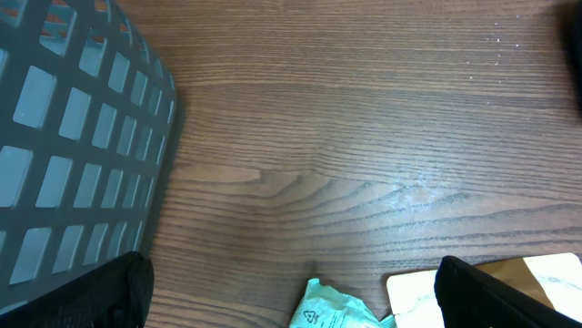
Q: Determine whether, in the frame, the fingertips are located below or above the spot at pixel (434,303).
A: above
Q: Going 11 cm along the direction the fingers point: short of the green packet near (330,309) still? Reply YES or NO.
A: NO
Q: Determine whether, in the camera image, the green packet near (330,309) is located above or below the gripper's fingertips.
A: below
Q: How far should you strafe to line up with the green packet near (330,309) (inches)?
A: right: 1.2
